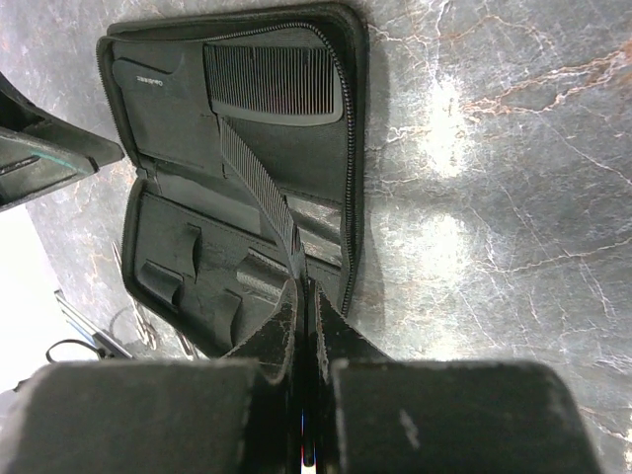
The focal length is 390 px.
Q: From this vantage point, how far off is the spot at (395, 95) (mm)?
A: 157
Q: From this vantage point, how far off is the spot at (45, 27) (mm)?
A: 347
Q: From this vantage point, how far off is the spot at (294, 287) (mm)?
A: 136
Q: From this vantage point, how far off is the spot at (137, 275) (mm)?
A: 323
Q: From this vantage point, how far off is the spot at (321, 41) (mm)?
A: 158
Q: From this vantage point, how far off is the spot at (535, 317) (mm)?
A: 155
